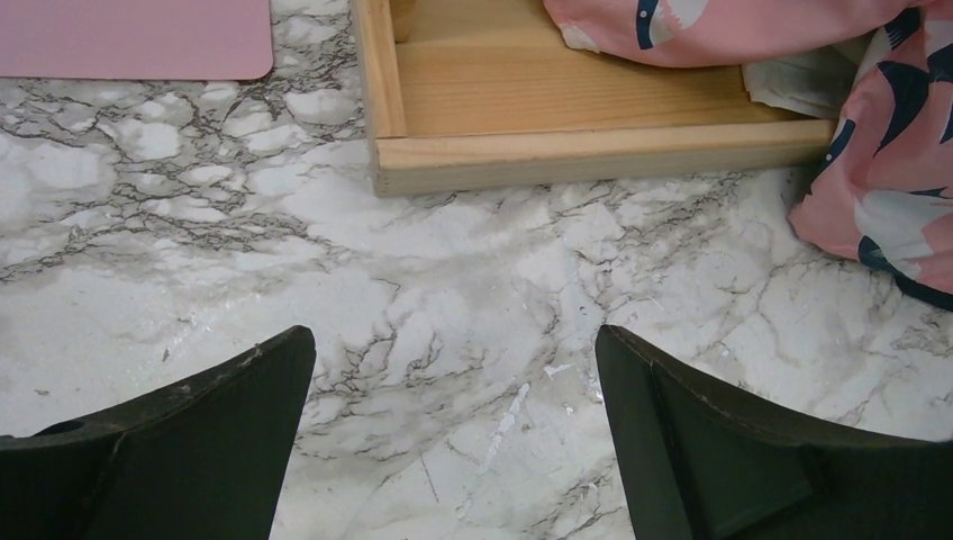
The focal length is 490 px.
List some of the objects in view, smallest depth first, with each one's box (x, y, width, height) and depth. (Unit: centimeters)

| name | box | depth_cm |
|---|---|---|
| pink mat | [0, 0, 273, 80] | 26.6 |
| wooden tray | [352, 0, 482, 196] | 30.8 |
| pink patterned cloth | [544, 0, 409, 308] | 32.4 |

